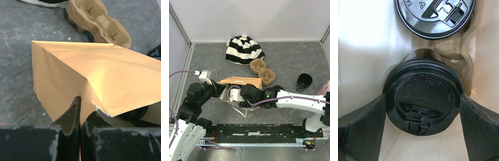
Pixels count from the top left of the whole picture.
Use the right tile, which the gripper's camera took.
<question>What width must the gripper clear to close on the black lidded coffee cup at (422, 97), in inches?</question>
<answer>3 in.</answer>
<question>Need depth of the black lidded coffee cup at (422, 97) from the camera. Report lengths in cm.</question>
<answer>14 cm.</answer>
